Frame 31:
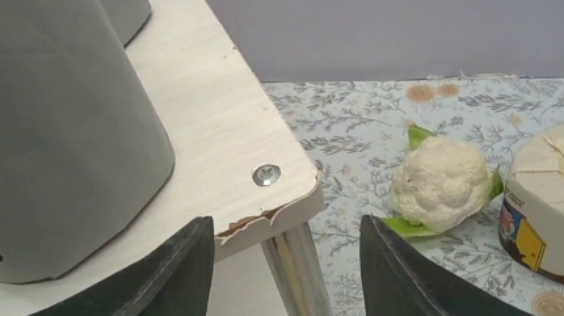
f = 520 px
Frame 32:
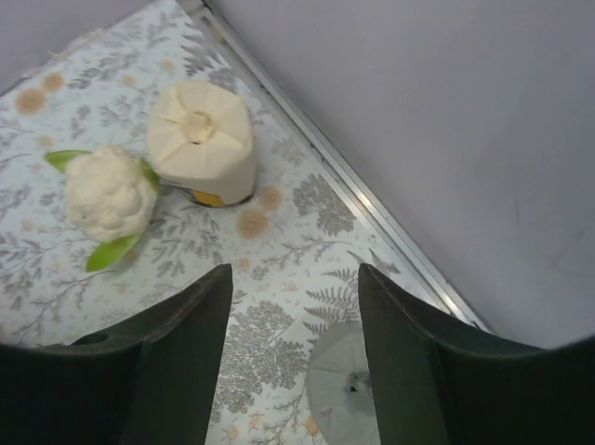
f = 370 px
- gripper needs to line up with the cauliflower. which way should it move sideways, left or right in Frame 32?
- Left
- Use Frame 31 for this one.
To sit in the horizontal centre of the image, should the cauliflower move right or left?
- Left
